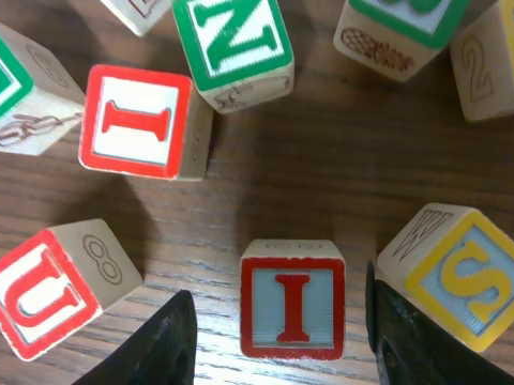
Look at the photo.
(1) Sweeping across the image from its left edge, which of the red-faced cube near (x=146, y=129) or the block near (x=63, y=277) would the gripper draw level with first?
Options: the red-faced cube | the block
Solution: the block
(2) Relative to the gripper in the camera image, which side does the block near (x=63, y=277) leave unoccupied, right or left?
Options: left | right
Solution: right
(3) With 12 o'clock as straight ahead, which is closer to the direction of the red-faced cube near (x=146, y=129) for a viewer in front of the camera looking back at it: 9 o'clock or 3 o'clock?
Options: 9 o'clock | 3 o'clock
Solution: 3 o'clock
